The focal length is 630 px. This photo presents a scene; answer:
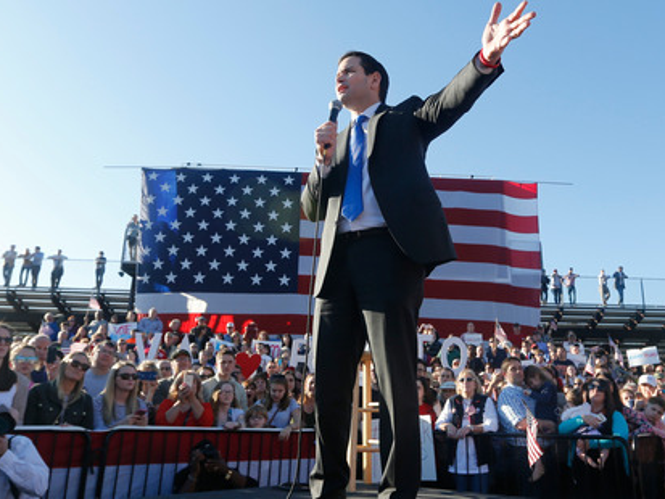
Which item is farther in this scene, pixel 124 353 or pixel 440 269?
pixel 440 269

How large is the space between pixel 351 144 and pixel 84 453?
3.28 m

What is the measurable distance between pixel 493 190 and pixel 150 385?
13106 millimetres

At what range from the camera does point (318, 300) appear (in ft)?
6.95

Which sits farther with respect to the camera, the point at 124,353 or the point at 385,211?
the point at 124,353

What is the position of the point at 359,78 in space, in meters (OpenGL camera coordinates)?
(0.10, 0.64, -2.32)

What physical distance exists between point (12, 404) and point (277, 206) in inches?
500

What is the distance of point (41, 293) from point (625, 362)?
18.4 metres

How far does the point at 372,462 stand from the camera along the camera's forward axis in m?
5.24

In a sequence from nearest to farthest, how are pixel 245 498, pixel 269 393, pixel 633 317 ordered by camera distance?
1. pixel 245 498
2. pixel 269 393
3. pixel 633 317

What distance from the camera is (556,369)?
1089 centimetres

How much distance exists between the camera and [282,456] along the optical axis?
233 inches

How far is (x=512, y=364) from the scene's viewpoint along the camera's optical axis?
6380 millimetres

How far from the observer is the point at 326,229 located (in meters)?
2.20

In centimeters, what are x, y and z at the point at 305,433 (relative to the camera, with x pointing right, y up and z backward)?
(-26, -178, -611)

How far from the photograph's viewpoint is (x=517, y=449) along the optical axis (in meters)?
5.64

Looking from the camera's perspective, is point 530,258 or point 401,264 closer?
point 401,264

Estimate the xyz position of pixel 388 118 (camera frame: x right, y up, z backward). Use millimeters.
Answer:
(194, 451, -2148)

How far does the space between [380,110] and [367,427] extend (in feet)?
9.43

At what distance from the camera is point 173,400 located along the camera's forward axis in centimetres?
581

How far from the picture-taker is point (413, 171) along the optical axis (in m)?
2.03

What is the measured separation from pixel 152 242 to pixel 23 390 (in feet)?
39.0

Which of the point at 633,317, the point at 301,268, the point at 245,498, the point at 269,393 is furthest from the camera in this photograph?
the point at 633,317
